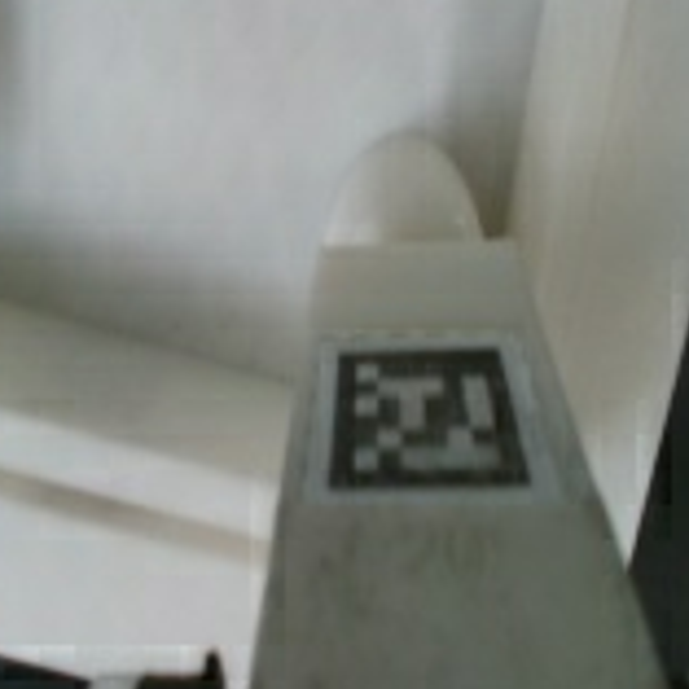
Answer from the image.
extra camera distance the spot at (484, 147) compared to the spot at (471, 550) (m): 0.07
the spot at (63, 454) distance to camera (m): 0.13
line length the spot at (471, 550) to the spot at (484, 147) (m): 0.08
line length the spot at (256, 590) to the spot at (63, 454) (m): 0.04
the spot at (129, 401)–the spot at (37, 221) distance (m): 0.03
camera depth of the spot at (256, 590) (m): 0.13
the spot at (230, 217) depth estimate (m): 0.14
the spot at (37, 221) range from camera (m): 0.14
